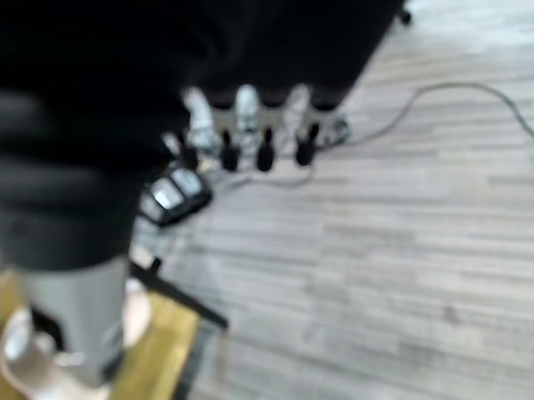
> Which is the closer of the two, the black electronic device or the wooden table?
The wooden table, I think.
